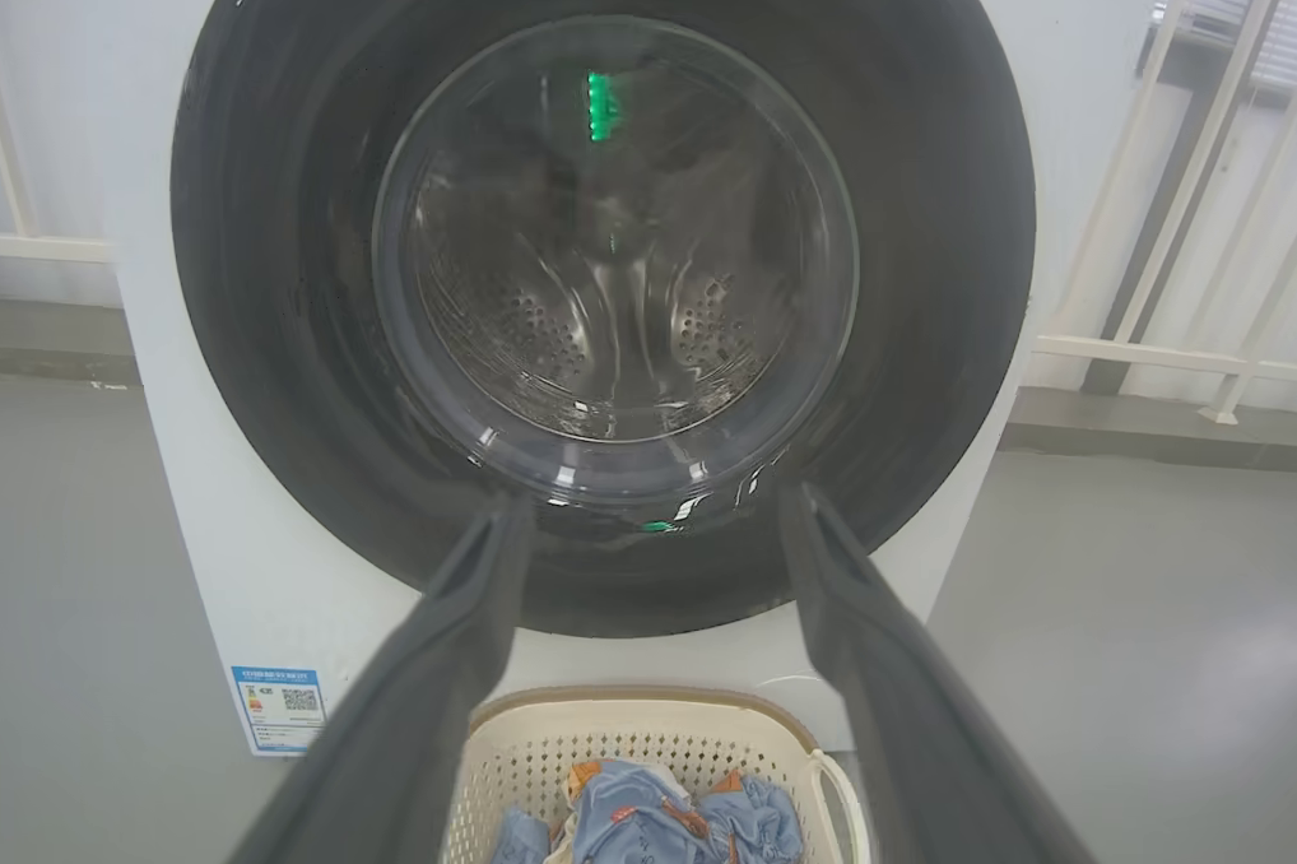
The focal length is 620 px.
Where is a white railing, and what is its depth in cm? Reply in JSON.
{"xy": [1180, 358], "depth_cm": 151.7}
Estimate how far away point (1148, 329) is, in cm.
151.8
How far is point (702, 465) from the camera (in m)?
0.474
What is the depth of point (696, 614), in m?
0.456
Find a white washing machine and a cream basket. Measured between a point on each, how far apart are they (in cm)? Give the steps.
White washing machine: at (580, 216), depth ≈ 40.0 cm
Cream basket: at (552, 728), depth ≈ 52.1 cm
Offset in the image plane ≈ 39.0 cm
Depth offset = 52.1 − 40.0 = 12.1 cm
Distance = √(offset in the image plane² + depth offset²) = √(39.0² + 12.1²) = 40.8 cm
